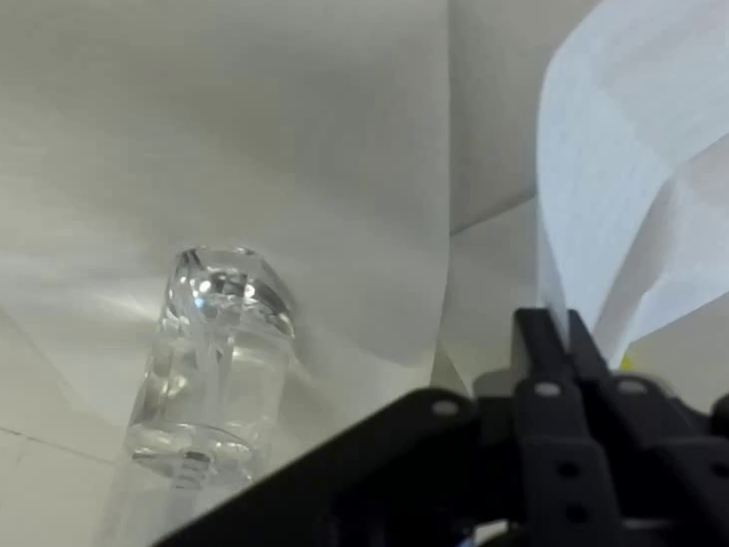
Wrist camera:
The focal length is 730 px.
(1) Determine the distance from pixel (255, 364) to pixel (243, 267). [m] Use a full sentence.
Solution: The straight-line distance between pixel (255, 364) and pixel (243, 267) is 0.04 meters.
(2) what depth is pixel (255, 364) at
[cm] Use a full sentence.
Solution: Seen from the camera, pixel (255, 364) lies at a depth of 28 centimeters.
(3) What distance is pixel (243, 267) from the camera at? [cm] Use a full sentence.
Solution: In camera coordinates, pixel (243, 267) has a depth of 28 centimeters.
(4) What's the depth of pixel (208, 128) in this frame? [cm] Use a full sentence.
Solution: Pixel (208, 128) is at a depth of 23 centimeters.
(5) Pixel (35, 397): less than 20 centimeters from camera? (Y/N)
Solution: N.
